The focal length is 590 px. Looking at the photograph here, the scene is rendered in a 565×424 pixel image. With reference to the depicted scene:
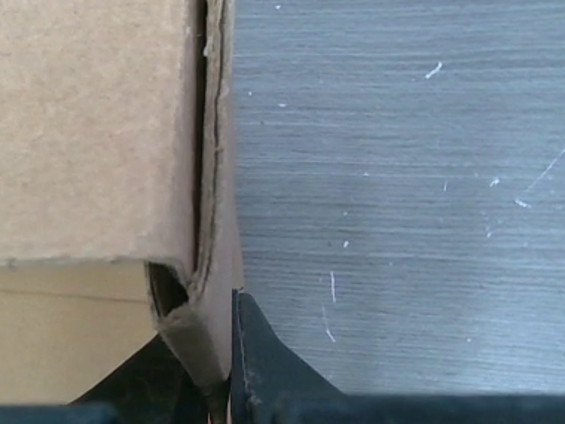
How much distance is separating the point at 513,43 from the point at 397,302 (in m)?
0.159

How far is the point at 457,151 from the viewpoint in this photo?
0.334 meters

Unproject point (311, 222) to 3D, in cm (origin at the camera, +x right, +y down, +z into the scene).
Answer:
(1.6, 0.6, 33.6)

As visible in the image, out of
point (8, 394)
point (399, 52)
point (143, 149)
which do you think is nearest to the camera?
point (143, 149)

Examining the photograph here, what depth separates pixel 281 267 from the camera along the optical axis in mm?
332

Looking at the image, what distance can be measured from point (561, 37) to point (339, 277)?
181 millimetres

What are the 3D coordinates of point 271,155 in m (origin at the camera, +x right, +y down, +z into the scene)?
(-0.007, -0.033, 0.346)

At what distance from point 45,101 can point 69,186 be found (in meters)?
0.013

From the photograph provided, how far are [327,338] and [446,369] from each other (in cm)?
6.3

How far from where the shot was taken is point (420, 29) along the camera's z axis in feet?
1.151

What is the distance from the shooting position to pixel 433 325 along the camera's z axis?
0.318 meters

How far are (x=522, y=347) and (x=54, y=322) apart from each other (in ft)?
0.764

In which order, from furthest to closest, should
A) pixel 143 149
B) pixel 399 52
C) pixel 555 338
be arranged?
pixel 399 52, pixel 555 338, pixel 143 149

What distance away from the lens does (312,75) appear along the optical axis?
0.353 m

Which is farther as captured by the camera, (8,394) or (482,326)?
(482,326)

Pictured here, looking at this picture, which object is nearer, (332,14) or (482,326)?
(482,326)

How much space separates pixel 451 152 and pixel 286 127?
9.4cm

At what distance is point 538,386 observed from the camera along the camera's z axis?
1.005 feet

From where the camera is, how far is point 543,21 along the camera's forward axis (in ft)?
1.127

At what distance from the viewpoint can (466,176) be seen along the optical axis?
0.331 metres

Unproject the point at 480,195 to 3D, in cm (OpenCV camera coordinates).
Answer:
(10.7, -0.9, 32.8)

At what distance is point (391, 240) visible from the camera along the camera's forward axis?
1.079 feet

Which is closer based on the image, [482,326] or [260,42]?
[482,326]
